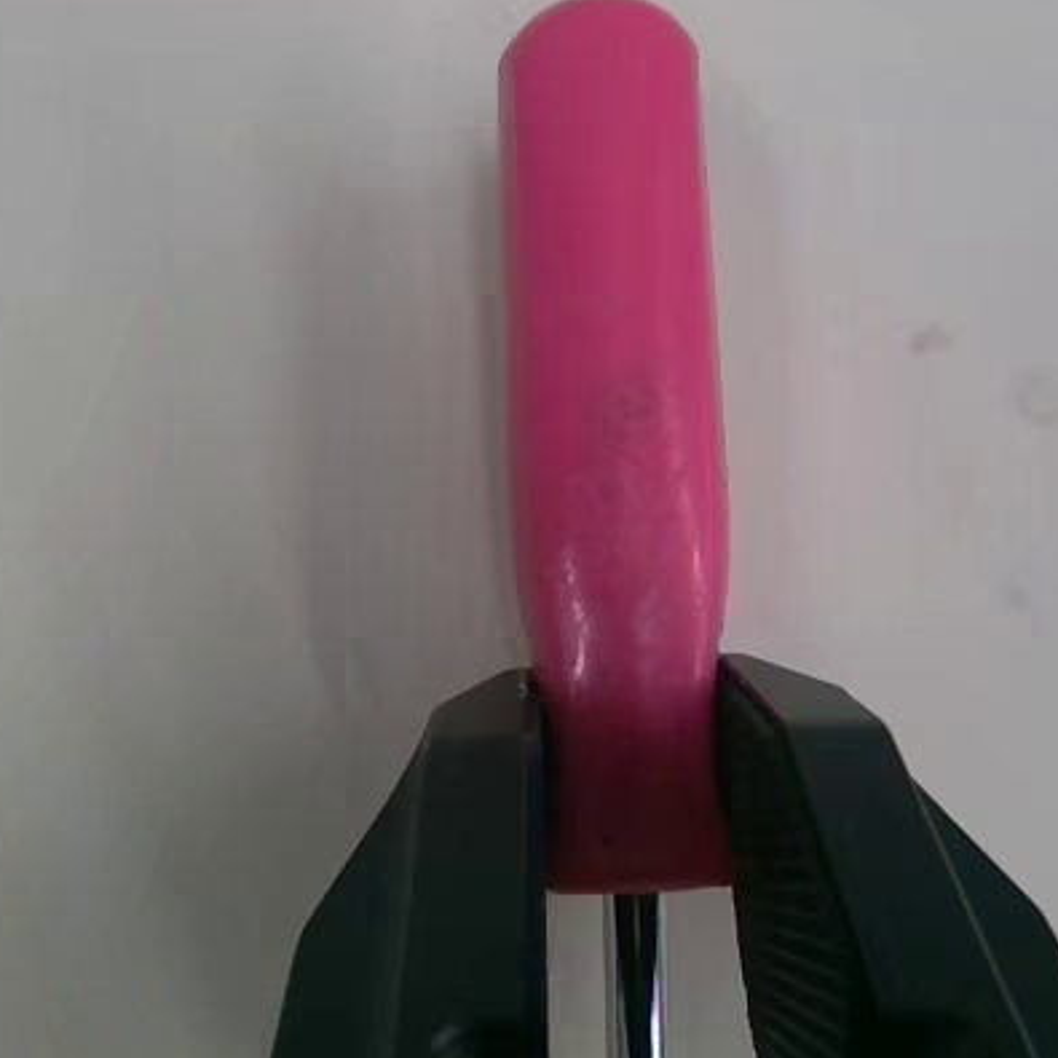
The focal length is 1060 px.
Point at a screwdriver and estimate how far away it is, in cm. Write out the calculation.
Position in the image: (606, 354)
Opposite edges: (525, 622), (723, 609)
Size in the image = √((723 - 525)² + (622 - 609)²) = 198 px
True size ≈ 1.7 cm
Distance from the camera = focal length · true size / size in the image = 1060 · 1.7 / 198 = 9.1 cm
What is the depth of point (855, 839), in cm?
6.6
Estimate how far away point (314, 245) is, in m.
0.12
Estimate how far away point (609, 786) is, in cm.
8.8
